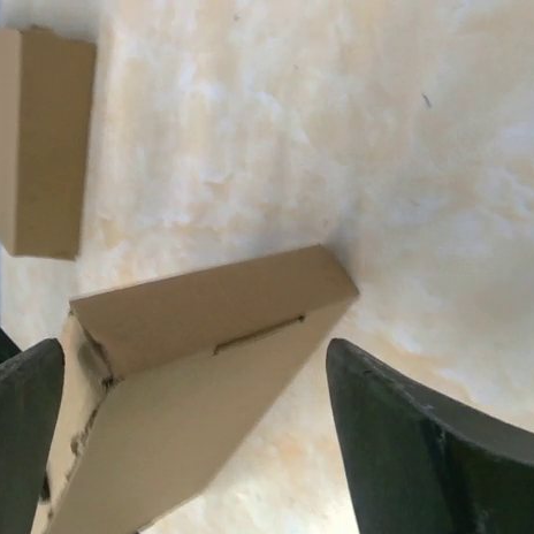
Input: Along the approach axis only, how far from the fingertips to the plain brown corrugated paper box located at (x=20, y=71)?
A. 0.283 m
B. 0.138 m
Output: A. 0.283 m
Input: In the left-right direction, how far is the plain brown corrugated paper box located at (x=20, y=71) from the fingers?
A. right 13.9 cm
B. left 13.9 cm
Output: B. left 13.9 cm
